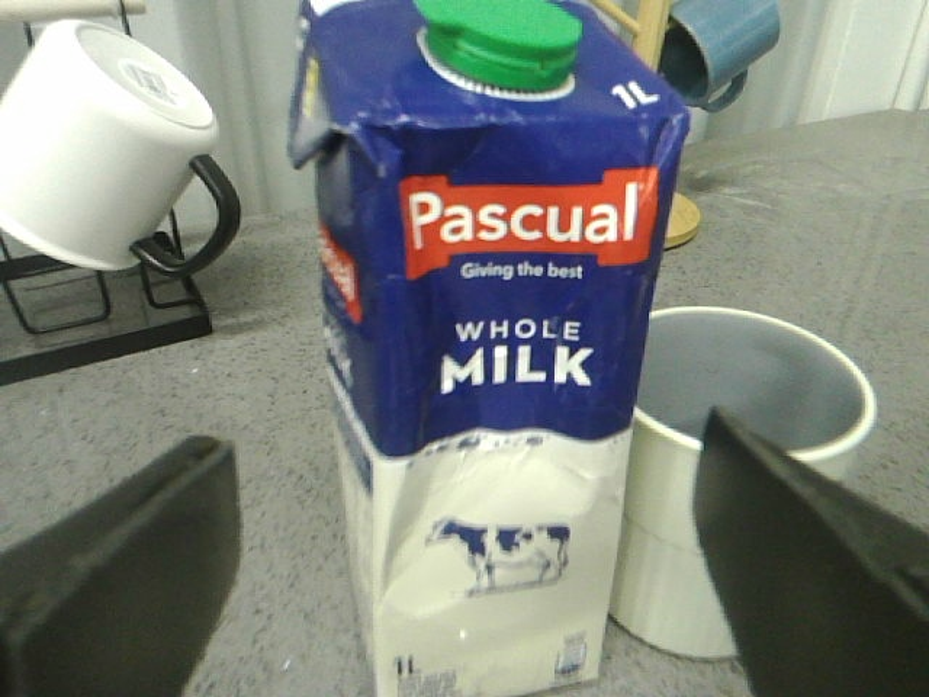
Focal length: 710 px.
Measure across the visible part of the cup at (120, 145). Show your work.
Physical size ≈ 11.6 cm
Edges: (120, 32), (120, 267)
Size in pixels = 267 - 32 = 235 px
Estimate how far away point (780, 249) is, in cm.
52.3
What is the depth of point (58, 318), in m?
0.420
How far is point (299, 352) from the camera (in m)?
0.407
